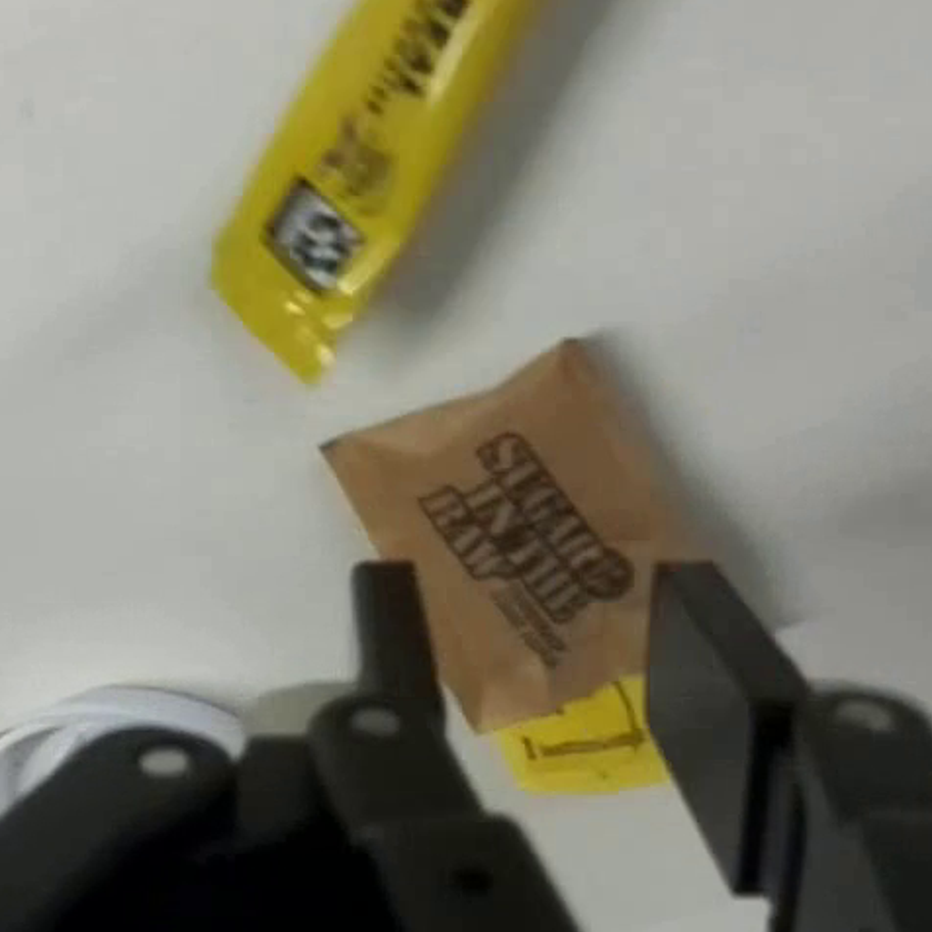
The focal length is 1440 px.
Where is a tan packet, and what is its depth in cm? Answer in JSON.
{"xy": [504, 488], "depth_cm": 22.9}
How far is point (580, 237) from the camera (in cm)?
21.8
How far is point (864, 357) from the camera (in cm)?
21.8
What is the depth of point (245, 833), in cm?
11.8
